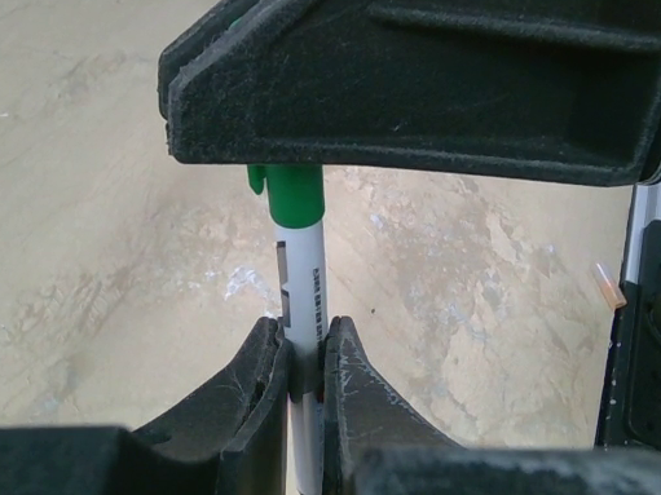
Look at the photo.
Which sits in front relative to the camera, the green cap at (x=292, y=195) or the tiny pale cap at (x=607, y=287)?
a) the tiny pale cap
b) the green cap
Answer: b) the green cap
i need the depth for the pen at (x=304, y=296)
a) 10 inches
b) 5 inches
Answer: b) 5 inches
Work out how far point (x=269, y=405) is from the camera's viewpoint.
a) 5 inches
b) 3 inches
Answer: b) 3 inches
farther from camera: point (x=638, y=238) or point (x=559, y=374)?
a) point (x=638, y=238)
b) point (x=559, y=374)
Answer: a) point (x=638, y=238)
how far is the tiny pale cap at (x=607, y=287) from the green cap at (x=292, y=195) in real life
a) 16 inches
b) 34 inches
c) 8 inches
Answer: a) 16 inches
What's the range from the camera to point (x=274, y=491)?
a) 7 inches
b) 3 inches
Answer: b) 3 inches
Point (x=642, y=465) vs point (x=186, y=361): is the first one farther from the camera?
a) Yes
b) No
Answer: b) No
What's the distance from my viewpoint to point (x=57, y=61)?
a) 22 inches
b) 6 inches
c) 3 inches
d) 12 inches
Answer: a) 22 inches
